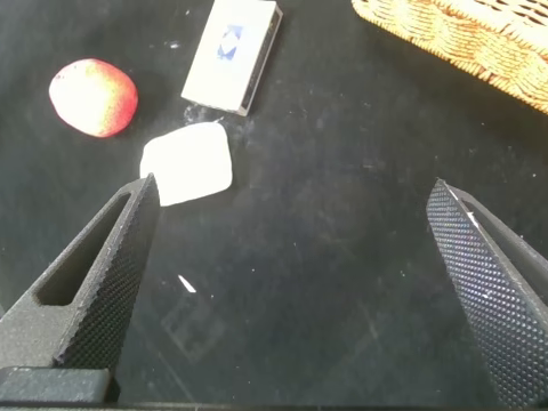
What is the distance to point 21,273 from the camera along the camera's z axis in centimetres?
40.8

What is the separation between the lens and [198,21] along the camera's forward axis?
36.5 cm

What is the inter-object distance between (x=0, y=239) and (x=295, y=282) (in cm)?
37.0

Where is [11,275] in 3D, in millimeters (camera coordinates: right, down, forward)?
(-300, 81, 414)

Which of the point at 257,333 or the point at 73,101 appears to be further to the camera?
the point at 73,101

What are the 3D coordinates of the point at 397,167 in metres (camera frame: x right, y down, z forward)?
(0.090, -0.028, 0.273)

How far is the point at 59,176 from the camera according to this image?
0.405 metres

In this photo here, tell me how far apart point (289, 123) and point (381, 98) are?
7.5 centimetres

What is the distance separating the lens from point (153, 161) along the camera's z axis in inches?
13.15

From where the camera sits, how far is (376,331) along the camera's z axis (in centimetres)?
26.2

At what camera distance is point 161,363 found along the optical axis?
324 millimetres

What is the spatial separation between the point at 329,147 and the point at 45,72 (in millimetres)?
371

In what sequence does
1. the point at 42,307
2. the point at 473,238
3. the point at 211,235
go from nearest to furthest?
1. the point at 42,307
2. the point at 473,238
3. the point at 211,235

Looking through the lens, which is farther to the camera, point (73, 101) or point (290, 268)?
point (73, 101)

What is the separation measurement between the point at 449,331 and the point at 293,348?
0.110 meters

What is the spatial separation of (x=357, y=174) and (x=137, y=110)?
0.235m

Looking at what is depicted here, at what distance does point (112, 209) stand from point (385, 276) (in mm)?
210

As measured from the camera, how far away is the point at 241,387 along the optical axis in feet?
0.962

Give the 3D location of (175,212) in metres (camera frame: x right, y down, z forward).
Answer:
(-0.091, 0.007, 0.341)

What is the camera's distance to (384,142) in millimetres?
280

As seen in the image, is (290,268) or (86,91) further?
(86,91)

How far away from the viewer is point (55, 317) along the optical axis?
72mm

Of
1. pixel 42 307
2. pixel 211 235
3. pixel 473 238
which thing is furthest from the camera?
pixel 211 235
